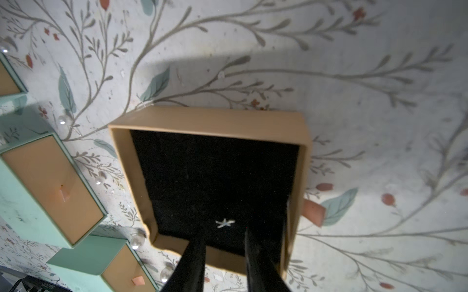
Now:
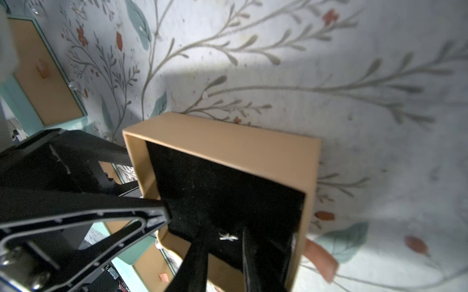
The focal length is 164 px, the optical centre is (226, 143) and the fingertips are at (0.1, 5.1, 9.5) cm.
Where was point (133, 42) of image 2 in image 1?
[129, 2]
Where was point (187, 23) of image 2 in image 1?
out of view
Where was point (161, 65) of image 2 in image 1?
[168, 36]
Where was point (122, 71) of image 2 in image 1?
[103, 37]
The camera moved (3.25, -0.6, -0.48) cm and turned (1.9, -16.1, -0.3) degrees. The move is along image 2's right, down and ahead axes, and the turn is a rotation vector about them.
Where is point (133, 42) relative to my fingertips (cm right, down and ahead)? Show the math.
Match in image 1: (129, 2)
Lens distortion: small
Without the rotation = (129, 2) rotated by (-1.9, 16.1, 0.3) degrees = (186, 25)
Parallax in x = 186 - 133 = 53 px
Pixels from centre = 186 - 226 = -40 px
Depth = (focal length * move right - pixels from centre * move ahead) / parallax = (164 * 3.25 - (-40) * (-0.48)) / 53 = (533 - 19.2) / 53 = 513.8 / 53 = 9.7 cm
Right of the camera ~ -5.5 cm
Down from the camera ~ -5.6 cm
Offset = (right, down, depth) - fingertips = (-5.5, -5.6, 9.7) - (0.1, 5.1, 9.5) = (-5.6, -10.7, 0.2) cm
Between the fingers? no
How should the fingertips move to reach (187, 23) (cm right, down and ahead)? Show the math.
Match in image 1: out of view, so can't triangulate
Estimated depth ~ 7.7 cm
Right of the camera ~ -1.9 cm
Down from the camera ~ -5.3 cm
Offset = (right, down, depth) - fingertips = (-1.9, -5.3, 7.7) - (0.1, 5.1, 9.5) = (-2.0, -10.4, -1.8) cm
Between the fingers? no
